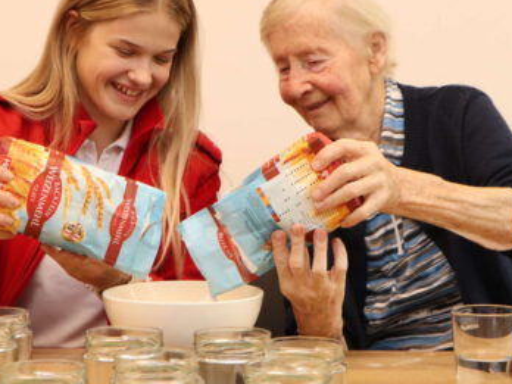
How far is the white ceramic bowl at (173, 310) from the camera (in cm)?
110.2
